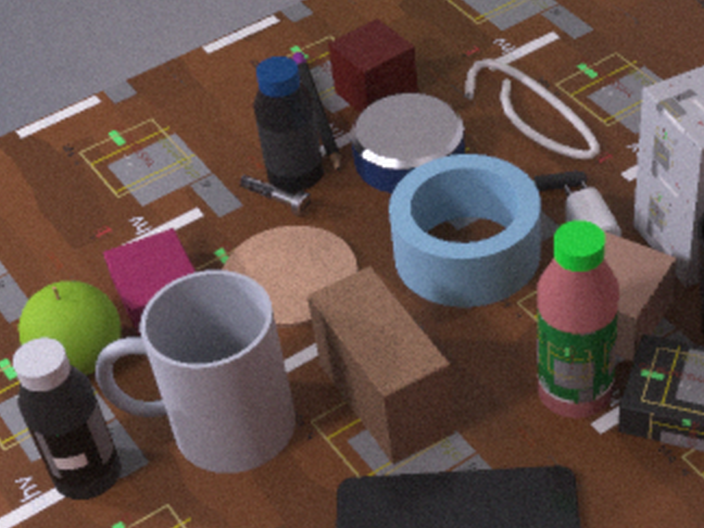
<question>Estimate the camera's range to the bottle located at (66, 420). (in inches) Return JSON.</question>
<answer>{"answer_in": 33.2}</answer>
<question>Which of the bolt located at (294, 200) and the mug located at (222, 396) is the camera farther from? Return JSON.</question>
<answer>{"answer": "bolt"}</answer>
<question>What's the camera's distance to the spot at (357, 507)? (in inches) Return JSON.</question>
<answer>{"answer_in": 33.8}</answer>
<question>Depth of the spot at (211, 313) from the viewer? (in inches) Return JSON.</question>
<answer>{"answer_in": 35.6}</answer>
